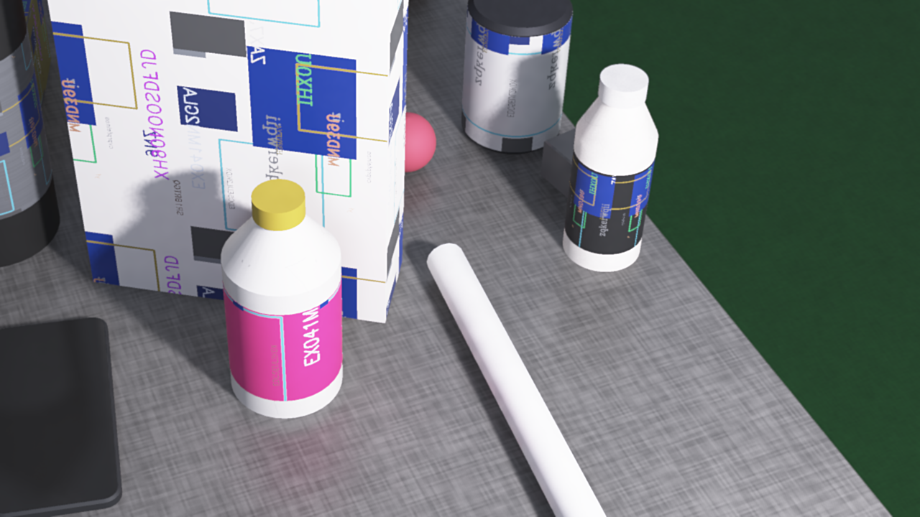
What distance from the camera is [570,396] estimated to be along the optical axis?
3.115ft

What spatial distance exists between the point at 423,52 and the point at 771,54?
1826 mm

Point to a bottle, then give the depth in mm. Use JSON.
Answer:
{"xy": [611, 174], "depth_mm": 980}

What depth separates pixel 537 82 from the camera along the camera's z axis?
1082 mm

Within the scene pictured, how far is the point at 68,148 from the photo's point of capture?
1.110 m

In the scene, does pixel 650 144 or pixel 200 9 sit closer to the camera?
pixel 200 9

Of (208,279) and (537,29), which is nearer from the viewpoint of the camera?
(208,279)

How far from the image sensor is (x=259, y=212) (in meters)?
0.846

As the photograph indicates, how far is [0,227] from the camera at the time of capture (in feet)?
3.258

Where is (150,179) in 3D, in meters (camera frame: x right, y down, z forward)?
(-0.189, -0.048, 0.939)

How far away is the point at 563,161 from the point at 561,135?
25 mm

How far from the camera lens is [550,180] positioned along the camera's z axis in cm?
110.0

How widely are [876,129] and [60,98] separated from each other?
1.919m

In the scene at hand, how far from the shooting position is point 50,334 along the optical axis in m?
0.958

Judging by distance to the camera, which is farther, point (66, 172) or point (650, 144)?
point (66, 172)

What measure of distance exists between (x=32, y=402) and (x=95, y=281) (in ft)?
0.378

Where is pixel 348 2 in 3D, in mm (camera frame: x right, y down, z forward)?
(-60, -138, 831)

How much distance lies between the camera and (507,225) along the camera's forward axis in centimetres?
106.7
